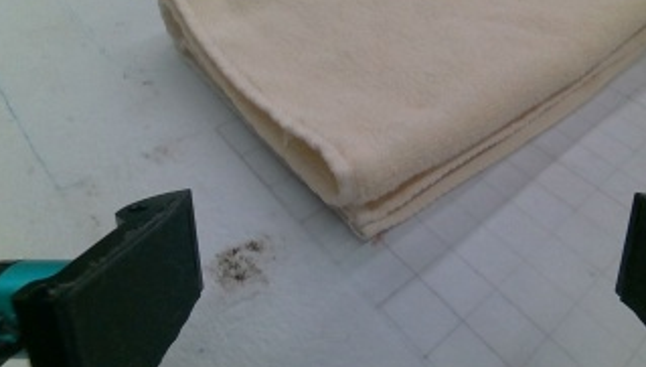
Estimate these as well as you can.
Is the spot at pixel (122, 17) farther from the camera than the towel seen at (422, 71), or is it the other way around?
spot at pixel (122, 17)
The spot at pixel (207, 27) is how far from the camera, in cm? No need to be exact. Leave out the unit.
22
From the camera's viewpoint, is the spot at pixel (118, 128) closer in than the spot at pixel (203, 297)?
No
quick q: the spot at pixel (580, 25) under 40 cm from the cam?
Yes
